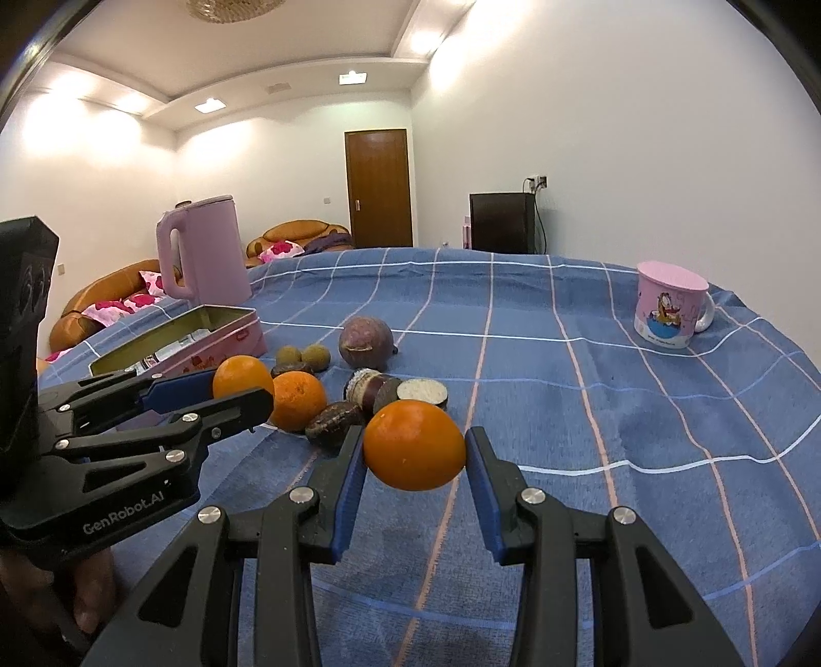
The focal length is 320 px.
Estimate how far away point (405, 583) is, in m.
0.109
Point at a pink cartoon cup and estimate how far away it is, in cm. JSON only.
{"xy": [666, 306], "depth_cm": 27.0}
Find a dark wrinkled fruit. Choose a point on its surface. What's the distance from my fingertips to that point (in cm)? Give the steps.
Where the fingertips would meet: pixel (416, 440), depth ~ 12.9 cm
Dark wrinkled fruit: pixel (333, 416), depth ~ 18.0 cm
Ahead = object depth - fingertip depth = 18.0 - 12.9 = 5.1 cm
Right of the fingertips ~ -4.9 cm
Down from the fingertips ~ 0.1 cm
Distance = sqrt(ahead**2 + right**2 + down**2) = sqrt(5.1**2 + (-4.9)**2 + 0.1**2) = 7.1 cm
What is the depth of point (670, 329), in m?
0.276
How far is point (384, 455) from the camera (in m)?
0.103
